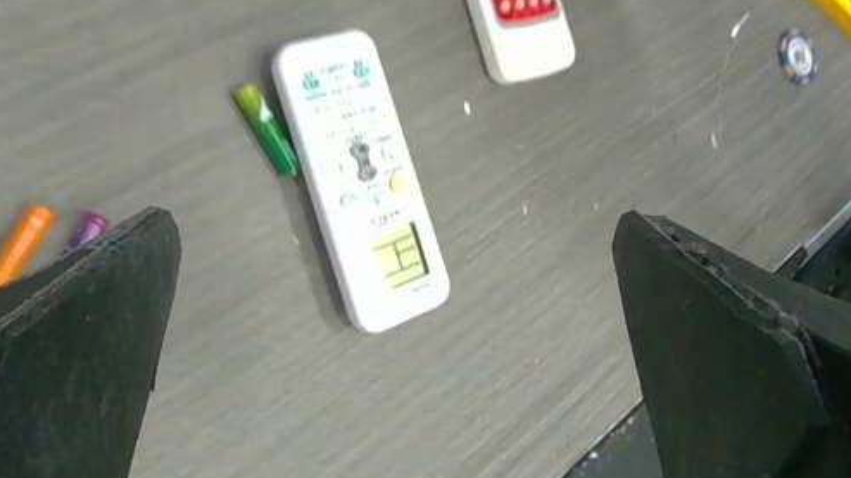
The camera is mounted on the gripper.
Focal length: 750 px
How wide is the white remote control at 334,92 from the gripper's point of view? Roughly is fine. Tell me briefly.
It measures about 49 millimetres.
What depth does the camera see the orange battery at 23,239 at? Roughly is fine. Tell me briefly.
I'd estimate 273 millimetres.
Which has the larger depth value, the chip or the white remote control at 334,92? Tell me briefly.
Looks like the chip.
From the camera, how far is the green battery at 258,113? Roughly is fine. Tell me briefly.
Somewhere near 327 millimetres.
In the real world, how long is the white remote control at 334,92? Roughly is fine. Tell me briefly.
About 131 millimetres.
